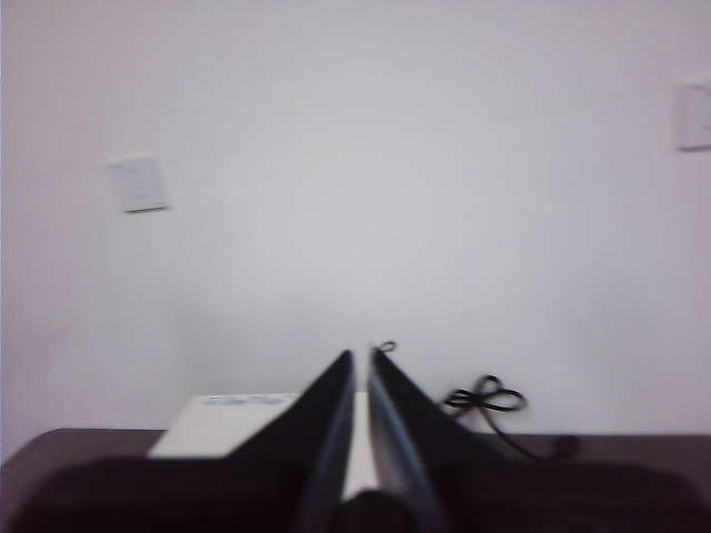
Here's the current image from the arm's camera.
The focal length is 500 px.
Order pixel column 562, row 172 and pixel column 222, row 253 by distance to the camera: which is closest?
pixel column 562, row 172
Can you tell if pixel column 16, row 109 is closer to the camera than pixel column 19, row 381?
Yep.
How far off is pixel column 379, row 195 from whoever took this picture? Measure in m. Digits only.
0.792
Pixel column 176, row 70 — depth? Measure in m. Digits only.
0.784
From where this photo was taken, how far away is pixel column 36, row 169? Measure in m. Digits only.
0.886
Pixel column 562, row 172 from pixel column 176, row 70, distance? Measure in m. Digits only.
0.607
